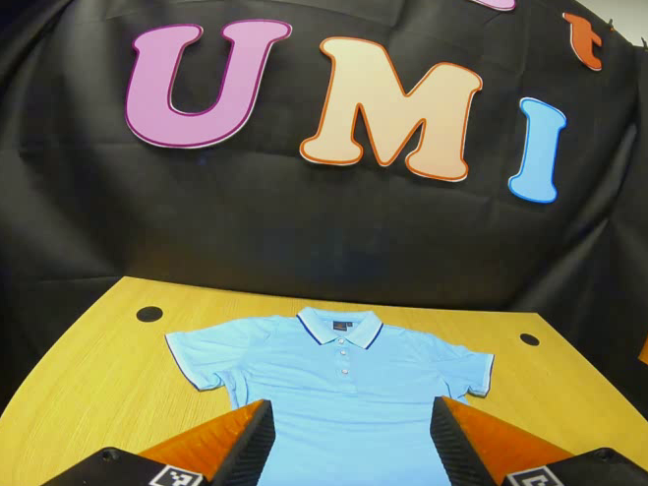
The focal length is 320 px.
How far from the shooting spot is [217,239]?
59.4 centimetres

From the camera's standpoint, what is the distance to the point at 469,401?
1.277 ft

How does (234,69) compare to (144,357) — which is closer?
(144,357)

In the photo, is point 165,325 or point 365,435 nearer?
point 365,435

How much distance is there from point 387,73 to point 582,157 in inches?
21.08

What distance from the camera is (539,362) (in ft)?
1.616

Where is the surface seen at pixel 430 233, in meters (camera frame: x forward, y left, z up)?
(0.618, -0.216, 0.025)

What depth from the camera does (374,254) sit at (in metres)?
0.626

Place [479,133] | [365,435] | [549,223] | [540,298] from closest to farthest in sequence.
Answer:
[365,435] < [479,133] < [549,223] < [540,298]

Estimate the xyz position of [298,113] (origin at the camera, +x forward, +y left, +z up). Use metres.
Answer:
(0.514, 0.050, 0.260)

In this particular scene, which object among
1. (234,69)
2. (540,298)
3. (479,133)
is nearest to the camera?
(234,69)

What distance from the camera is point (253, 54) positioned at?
0.457 m

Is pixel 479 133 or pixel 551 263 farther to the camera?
pixel 551 263

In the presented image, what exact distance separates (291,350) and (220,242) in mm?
277

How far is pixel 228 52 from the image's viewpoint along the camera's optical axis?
0.451 metres

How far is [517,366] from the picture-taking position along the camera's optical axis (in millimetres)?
481

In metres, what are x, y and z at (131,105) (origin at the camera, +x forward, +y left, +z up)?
(0.463, 0.371, 0.305)

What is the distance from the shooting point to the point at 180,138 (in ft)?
1.660

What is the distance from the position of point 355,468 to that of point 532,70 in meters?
0.884

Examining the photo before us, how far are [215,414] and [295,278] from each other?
1.183ft

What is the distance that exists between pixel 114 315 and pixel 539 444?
617mm

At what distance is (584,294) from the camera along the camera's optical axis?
2.259ft

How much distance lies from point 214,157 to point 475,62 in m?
0.550
